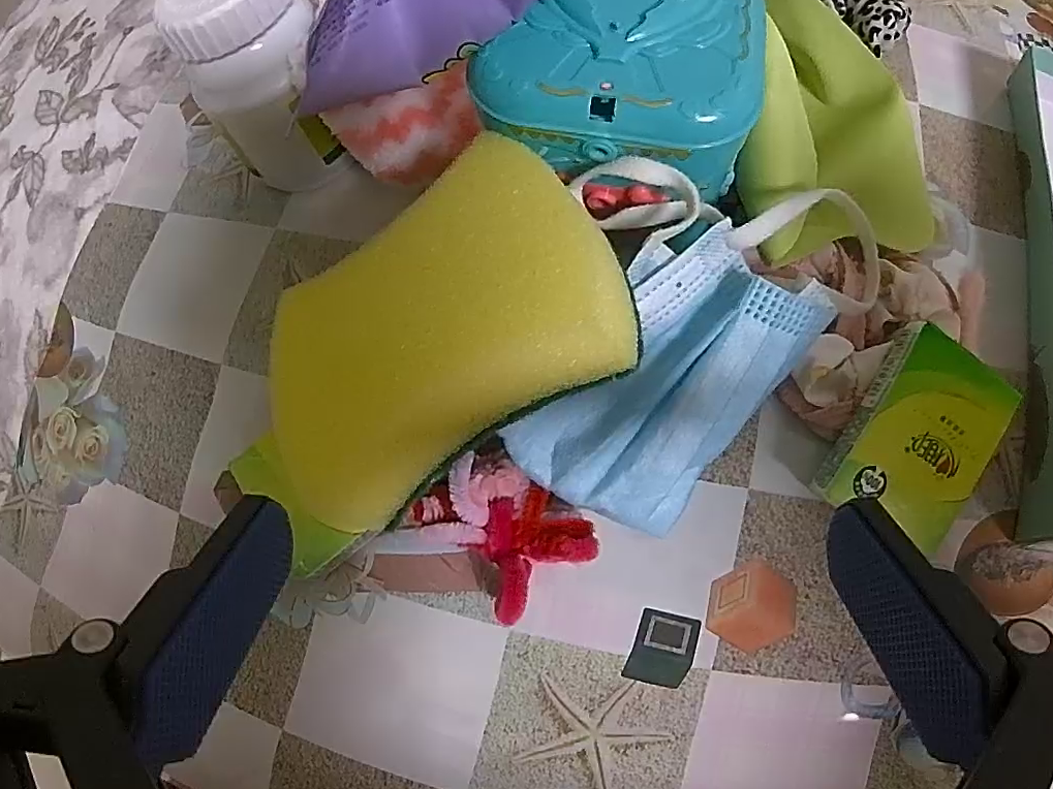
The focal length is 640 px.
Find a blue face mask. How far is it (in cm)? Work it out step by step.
Location: (683, 376)
Opposite edges: (629, 525), (736, 230)
Apparent span = sqrt((736 - 629)**2 + (525 - 230)**2) = 314 px
Physical span ~ 9.0 cm
Distance from the camera = focal length * physical span / apparent span = 640 * 9.0 / 314 = 18.3 cm
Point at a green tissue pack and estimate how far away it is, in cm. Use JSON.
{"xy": [921, 428], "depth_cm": 16.7}
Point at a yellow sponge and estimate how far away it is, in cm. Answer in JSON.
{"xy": [435, 335], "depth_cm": 14.8}
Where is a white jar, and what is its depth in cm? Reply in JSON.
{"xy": [239, 45], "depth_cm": 17.3}
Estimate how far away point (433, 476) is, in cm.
15.9
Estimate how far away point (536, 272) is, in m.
0.145
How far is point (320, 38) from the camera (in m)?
0.155
